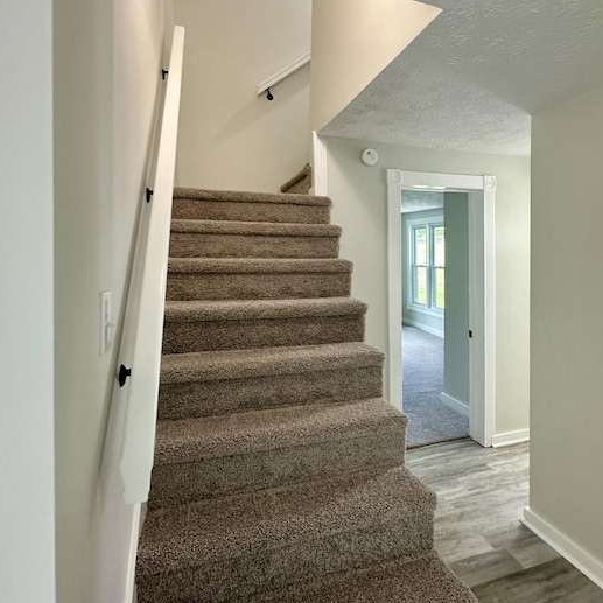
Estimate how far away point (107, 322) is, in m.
0.867
